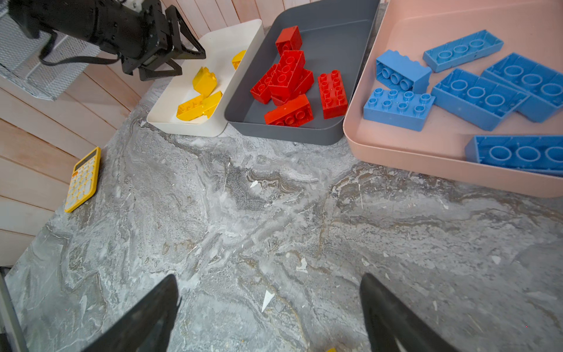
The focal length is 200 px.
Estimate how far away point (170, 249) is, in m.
0.281
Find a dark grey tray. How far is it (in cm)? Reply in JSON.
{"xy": [335, 23], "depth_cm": 36.8}
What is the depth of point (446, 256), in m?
0.167
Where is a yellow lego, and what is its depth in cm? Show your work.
Location: (204, 81)
Edges: (197, 91), (212, 72)
Size in the image = √((212 − 197)² + (91 − 72)²) = 24 px
Real size ≈ 4.7 cm
Distance = focal length × real size ÷ size in the image = 200 × 4.7 ÷ 24 = 39.2 cm
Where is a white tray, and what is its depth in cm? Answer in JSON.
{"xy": [225, 42], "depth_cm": 48.7}
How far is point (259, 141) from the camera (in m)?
0.311
